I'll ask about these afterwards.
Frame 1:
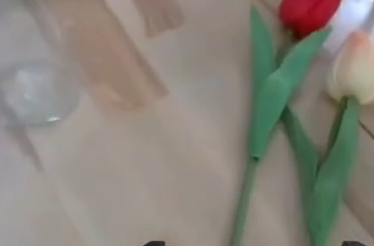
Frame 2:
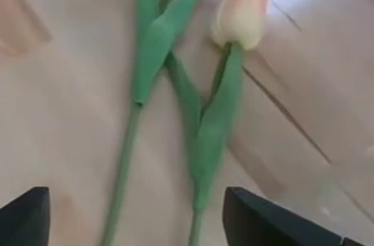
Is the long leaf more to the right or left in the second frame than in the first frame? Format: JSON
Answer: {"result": "left"}
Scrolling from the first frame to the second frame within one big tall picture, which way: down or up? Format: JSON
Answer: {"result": "down"}
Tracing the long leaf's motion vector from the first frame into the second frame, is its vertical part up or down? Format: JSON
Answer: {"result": "up"}
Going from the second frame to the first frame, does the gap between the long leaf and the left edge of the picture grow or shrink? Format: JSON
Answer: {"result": "grow"}
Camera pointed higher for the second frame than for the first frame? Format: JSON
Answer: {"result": "no"}
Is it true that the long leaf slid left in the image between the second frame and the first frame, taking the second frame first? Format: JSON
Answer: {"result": "no"}
